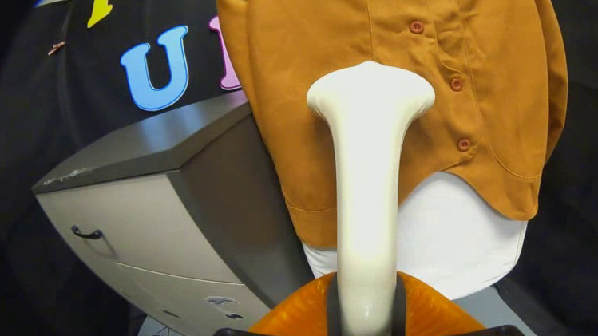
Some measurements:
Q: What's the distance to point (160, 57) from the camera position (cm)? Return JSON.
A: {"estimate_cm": 76.4}
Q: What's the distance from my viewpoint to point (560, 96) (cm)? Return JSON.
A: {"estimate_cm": 21.4}
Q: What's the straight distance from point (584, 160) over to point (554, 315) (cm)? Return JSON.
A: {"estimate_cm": 60.7}
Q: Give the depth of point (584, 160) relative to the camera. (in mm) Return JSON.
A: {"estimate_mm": 351}
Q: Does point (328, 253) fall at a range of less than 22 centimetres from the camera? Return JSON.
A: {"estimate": false}
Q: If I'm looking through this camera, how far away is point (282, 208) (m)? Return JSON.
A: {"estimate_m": 0.369}
